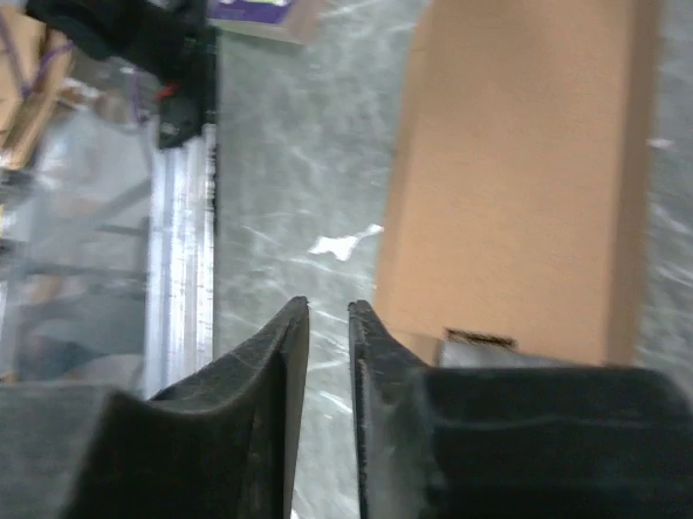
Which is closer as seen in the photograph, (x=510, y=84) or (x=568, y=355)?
(x=568, y=355)

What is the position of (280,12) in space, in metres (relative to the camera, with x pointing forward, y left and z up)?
(0.360, 0.053, 0.197)

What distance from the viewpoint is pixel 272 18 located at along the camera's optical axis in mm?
365

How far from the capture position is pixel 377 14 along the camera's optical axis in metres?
0.33

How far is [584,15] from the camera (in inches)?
7.33

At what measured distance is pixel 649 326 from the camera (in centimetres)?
20.0

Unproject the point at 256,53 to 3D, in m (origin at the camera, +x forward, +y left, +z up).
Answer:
(0.411, 0.081, 0.187)

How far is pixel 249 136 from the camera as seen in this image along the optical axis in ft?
1.30

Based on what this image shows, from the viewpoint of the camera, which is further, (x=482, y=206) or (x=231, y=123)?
(x=231, y=123)

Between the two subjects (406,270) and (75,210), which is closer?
(406,270)

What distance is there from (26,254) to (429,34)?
26.77 inches

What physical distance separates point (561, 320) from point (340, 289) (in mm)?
159

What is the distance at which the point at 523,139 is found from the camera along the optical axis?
0.19 m

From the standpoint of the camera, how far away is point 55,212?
62.7 cm

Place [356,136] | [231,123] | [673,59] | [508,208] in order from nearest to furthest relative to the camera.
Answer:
[508,208] < [673,59] < [356,136] < [231,123]

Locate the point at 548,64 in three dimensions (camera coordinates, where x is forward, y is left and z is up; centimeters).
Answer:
(19.2, -8.5, 8.2)

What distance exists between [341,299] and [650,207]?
0.587ft

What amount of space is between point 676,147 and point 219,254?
1.051 ft

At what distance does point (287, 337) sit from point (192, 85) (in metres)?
0.41

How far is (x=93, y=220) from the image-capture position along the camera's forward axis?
1.802 feet

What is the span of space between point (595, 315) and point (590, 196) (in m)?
0.04

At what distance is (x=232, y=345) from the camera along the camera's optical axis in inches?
14.15

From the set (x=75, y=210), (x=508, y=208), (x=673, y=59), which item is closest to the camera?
(x=508, y=208)
